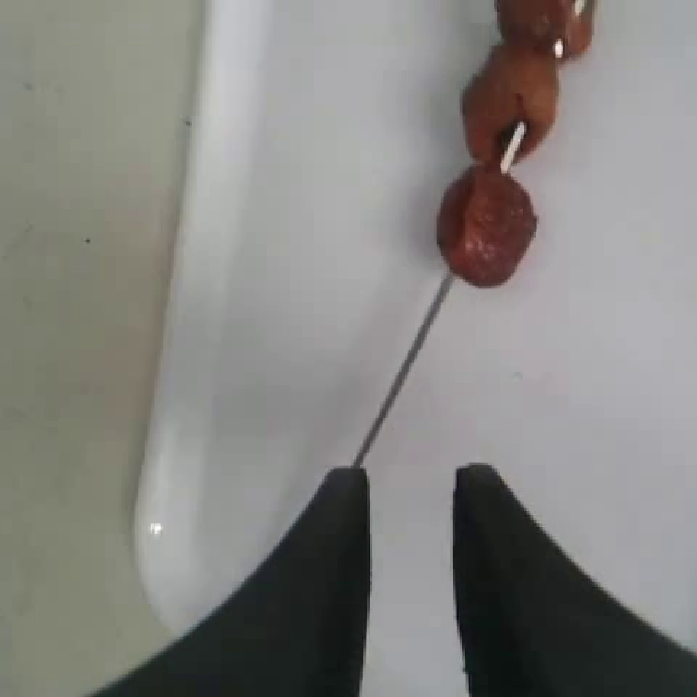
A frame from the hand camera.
jaw alignment to the white rectangular tray at 662,384: right 6 centimetres and up 1 centimetre
fingertip distance (the thin grey metal skewer at 440,298): 8 centimetres
the white rectangular tray at 662,384 forward distance from tips along the tool axis: 4 centimetres
